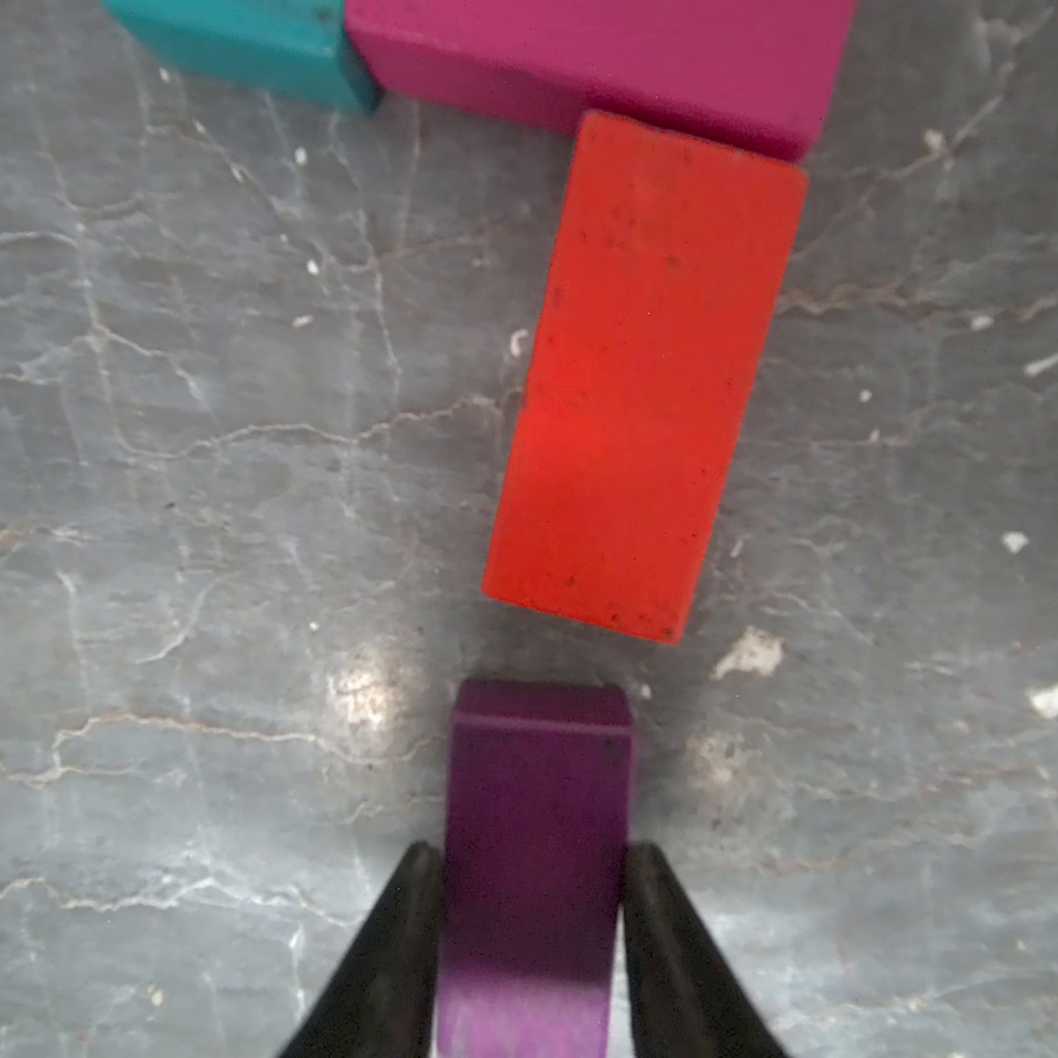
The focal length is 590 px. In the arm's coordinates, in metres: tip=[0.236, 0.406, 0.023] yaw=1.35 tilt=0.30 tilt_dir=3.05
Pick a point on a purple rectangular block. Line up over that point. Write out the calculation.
Purple rectangular block: pixel (535, 778)
Spot straight below the gripper: (549, 868)
Gap right in the image ≈ -0.002 m
Gap up in the image ≈ 0.018 m
Image right, in the arm's axes = (cos(yaw), sin(yaw)) = (cos(1.35), sin(1.35)) = (0.219, 0.976)
Image up, in the arm's axes = (-sin(yaw), cos(yaw)) = (-0.976, 0.219)
Move = gap right × image right + gap up × image up = -0.002 × (0.219, 0.976) + 0.018 × (-0.976, 0.219) = (-0.018, 0.002) m
New position = tip + move = (0.236, 0.406) + (-0.018, 0.002) = (0.218, 0.408) m
Distance to move = √((-0.018)² + 0.002²) = 0.018 m
Already lined up (within 0.02 m)? 0.018 < 0.02, so yes
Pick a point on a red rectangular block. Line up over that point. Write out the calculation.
Red rectangular block: pixel (640, 376)
Spot straight below the gripper: (549, 868)
Gap right in the image ≈ 0.011 m
Gap up in the image ≈ 0.071 m
Image right, in the arm's axes = (cos(yaw), sin(yaw)) = (cos(1.35), sin(1.35)) = (0.219, 0.976)
Image up, in the arm's axes = (-sin(yaw), cos(yaw)) = (-0.976, 0.219)
Move = gap right × image right + gap up × image up = 0.011 × (0.219, 0.976) + 0.071 × (-0.976, 0.219) = (-0.067, 0.026) m
New position = tip + move = (0.236, 0.406) + (-0.067, 0.026) = (0.169, 0.432) m
Distance to move = √((-0.067)² + 0.026²) = 0.072 m
Already lined up (within 0.02 m)? 0.072 ≥ 0.02, so no
